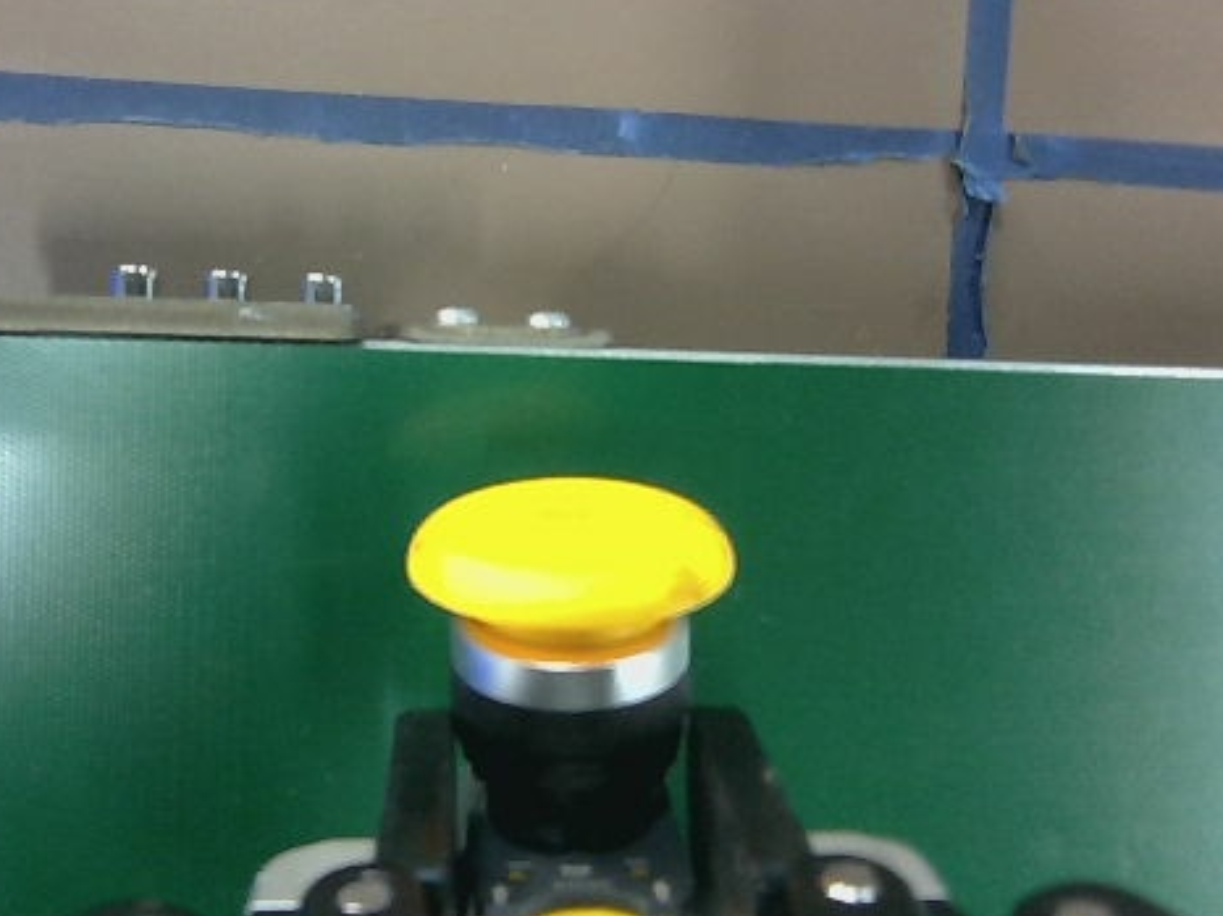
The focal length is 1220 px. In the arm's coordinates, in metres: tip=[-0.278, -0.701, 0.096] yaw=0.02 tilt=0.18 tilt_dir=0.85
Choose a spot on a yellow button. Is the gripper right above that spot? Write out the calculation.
Yellow button: pixel (568, 562)
Spot straight below the gripper: (568, 787)
Gap right in the image: about -0.002 m
Gap up in the image: about 0.033 m
Image right, in the arm's axes = (cos(yaw), sin(yaw)) = (cos(0.02), sin(0.02)) = (1.000, 0.020)
Image up, in the arm's axes = (-sin(yaw), cos(yaw)) = (-0.020, 1.000)
Move = gap right * image right + gap up * image up = -0.002 * (1.000, 0.020) + 0.033 * (-0.020, 1.000) = (-0.003, 0.033) m
Target = tip + move = (-0.278, -0.701) + (-0.003, 0.033) = (-0.281, -0.668) m
Length of the move = sqrt((-0.003)^2 + 0.033^2) = 0.033 m
Lined up (within 0.02 m)? 0.033 >= 0.02, so no
